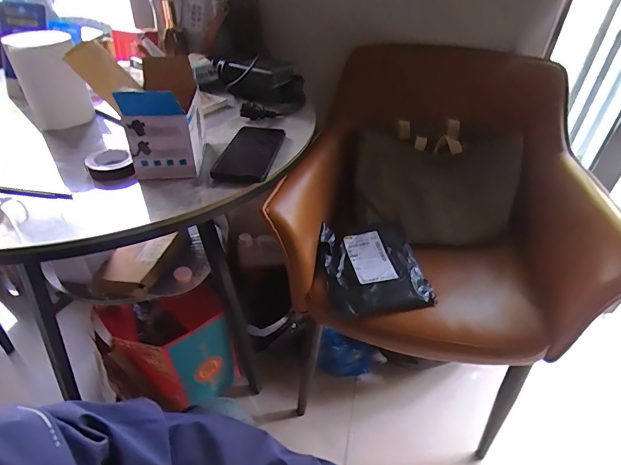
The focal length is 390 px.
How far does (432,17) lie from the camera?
2.820 ft

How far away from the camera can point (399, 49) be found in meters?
0.888

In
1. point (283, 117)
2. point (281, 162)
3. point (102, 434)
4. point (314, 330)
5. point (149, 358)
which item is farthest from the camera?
point (314, 330)

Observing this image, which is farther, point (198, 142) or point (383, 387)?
point (383, 387)

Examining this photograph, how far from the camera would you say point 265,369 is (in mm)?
1008

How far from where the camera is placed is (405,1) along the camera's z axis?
2.689ft

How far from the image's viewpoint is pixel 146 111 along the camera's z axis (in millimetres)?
476

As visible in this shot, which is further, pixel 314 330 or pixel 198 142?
pixel 314 330

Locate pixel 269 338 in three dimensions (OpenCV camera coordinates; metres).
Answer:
(-0.109, 0.282, 1.028)

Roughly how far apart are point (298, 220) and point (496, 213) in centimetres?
44.0

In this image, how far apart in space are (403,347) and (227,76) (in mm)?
624

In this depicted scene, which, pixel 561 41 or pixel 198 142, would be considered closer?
pixel 198 142

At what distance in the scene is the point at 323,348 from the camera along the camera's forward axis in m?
1.029

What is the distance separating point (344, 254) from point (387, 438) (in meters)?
0.524

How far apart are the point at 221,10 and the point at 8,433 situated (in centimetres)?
73.8

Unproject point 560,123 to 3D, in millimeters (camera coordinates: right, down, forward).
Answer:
(511, -223, 791)

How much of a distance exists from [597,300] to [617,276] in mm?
47

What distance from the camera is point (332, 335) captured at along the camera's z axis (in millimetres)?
1020

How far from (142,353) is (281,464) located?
572 mm

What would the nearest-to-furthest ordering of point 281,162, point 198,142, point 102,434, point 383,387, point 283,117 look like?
1. point 102,434
2. point 198,142
3. point 281,162
4. point 283,117
5. point 383,387

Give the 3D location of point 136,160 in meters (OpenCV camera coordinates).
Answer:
(-0.231, -0.096, 0.512)

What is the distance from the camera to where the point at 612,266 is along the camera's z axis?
0.596m

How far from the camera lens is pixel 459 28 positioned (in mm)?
878
